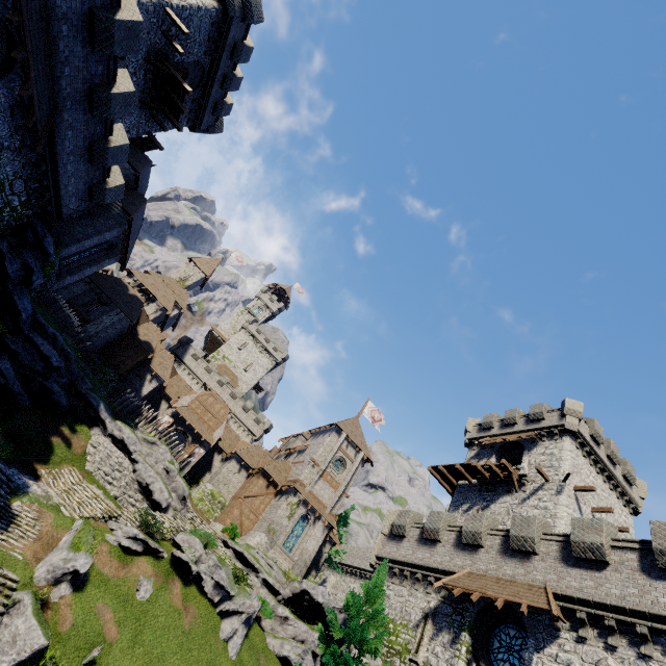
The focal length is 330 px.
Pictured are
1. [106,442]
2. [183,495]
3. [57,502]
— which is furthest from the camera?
[183,495]

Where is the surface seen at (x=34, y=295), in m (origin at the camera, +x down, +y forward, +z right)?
(-2.63, 23.03, -20.62)

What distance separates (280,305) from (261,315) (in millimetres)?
5457

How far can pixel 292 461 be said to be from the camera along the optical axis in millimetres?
42500

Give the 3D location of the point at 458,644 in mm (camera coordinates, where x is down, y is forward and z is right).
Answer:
(14938, 15961, 6010)

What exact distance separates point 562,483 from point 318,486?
914 inches

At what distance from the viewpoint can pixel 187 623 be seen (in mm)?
19797

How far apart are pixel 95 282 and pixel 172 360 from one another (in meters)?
12.4

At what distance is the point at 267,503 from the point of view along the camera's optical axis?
3650 centimetres

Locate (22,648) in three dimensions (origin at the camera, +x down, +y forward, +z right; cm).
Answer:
(1188, 1252, -1168)

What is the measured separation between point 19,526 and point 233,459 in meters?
23.5

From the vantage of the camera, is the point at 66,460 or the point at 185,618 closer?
the point at 185,618

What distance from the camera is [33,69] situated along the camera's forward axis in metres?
11.5

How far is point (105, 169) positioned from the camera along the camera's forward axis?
1838 centimetres

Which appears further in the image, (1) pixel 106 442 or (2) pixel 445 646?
(1) pixel 106 442

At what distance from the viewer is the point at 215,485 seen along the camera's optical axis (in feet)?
121

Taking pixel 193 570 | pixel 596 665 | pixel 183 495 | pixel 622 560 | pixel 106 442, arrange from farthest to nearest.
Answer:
1. pixel 183 495
2. pixel 106 442
3. pixel 193 570
4. pixel 622 560
5. pixel 596 665

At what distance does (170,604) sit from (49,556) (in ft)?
24.6

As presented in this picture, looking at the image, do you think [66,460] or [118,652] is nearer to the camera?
[118,652]

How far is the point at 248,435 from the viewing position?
5578cm

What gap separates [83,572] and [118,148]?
21304 mm

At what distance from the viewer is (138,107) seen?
2459cm

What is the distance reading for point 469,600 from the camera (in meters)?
17.4
